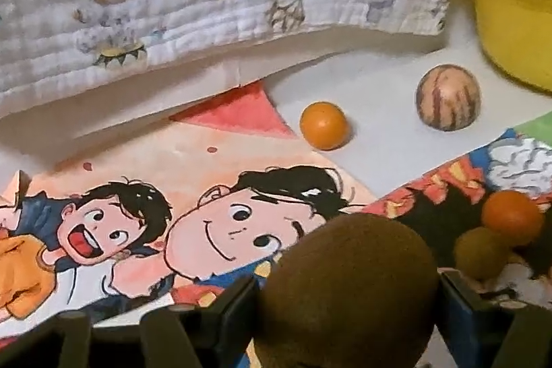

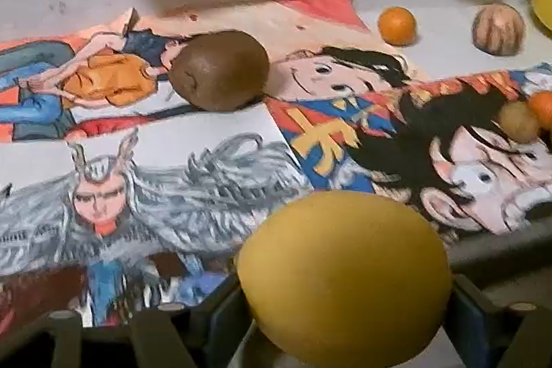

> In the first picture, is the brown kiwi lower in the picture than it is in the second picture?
yes
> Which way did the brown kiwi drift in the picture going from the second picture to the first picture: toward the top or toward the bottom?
toward the bottom
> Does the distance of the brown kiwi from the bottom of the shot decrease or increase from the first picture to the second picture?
increase
